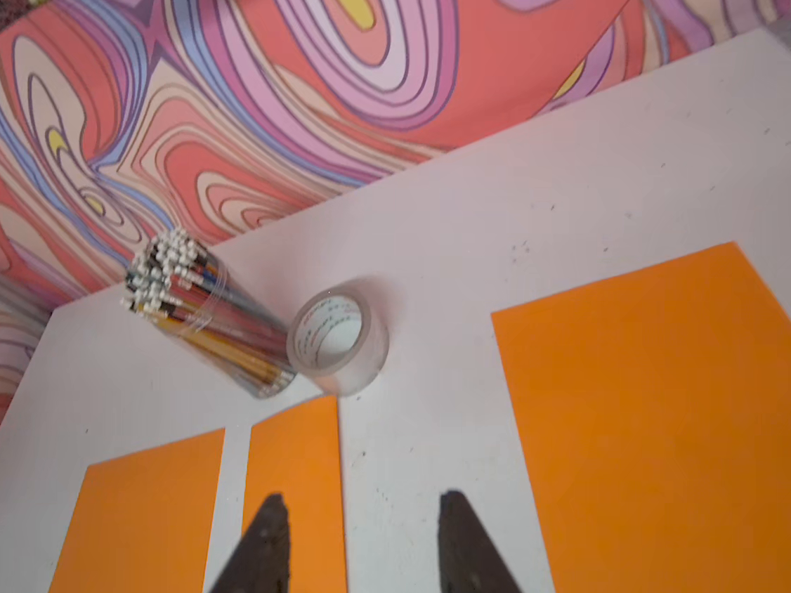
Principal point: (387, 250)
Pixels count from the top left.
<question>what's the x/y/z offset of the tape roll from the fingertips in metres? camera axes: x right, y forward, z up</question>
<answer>(-0.041, 0.433, -0.040)</answer>
